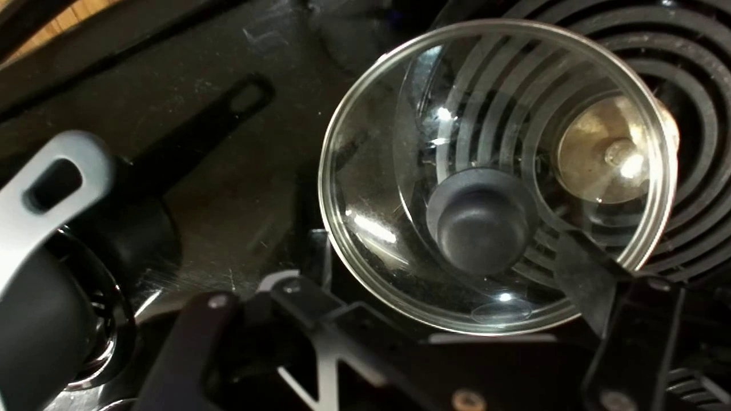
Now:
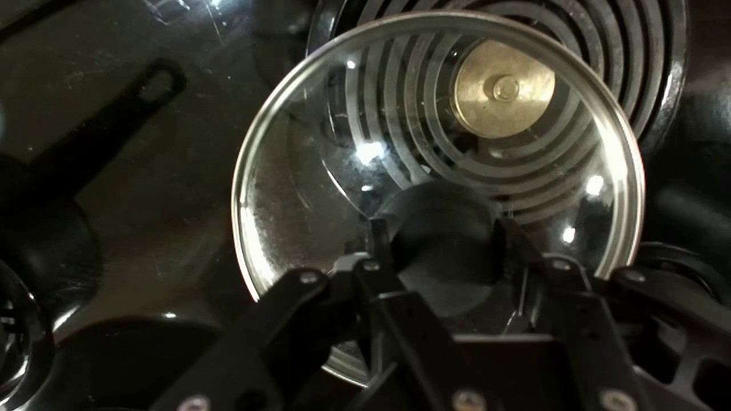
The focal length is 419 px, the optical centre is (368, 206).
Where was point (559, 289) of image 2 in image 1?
on the gripper
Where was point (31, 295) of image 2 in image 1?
[116, 285]
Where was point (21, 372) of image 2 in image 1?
[107, 354]
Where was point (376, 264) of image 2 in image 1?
on the gripper
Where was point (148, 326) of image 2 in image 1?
hidden
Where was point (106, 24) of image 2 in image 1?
[208, 55]
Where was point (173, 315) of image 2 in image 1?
hidden
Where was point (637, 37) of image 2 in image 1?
out of view
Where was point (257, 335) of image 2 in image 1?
on the gripper
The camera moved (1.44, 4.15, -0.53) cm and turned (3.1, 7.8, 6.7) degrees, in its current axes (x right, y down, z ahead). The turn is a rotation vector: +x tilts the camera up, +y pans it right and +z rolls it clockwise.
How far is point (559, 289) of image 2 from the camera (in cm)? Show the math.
Match in image 1: it moves with the camera, so can't triangulate
Depth ~ 11.1 cm
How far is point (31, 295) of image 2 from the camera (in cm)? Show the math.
Match in image 1: (116, 285)
Lens distortion: small
With the camera's turn undone = (116, 285) rotated by (-3.1, -7.8, -6.7) degrees = (41, 354)
Shift in y = 354 - 295 = 59 px
Pixels from centre = 354 - 206 = 148 px
Depth = (focal length * move down - pixels from centre * move ahead) / shift = (419 * 4.15 - 148 * (-0.53)) / 59 = (1738.85 - (-78.44)) / 59 = 1817.29 / 59 = 30.8 cm
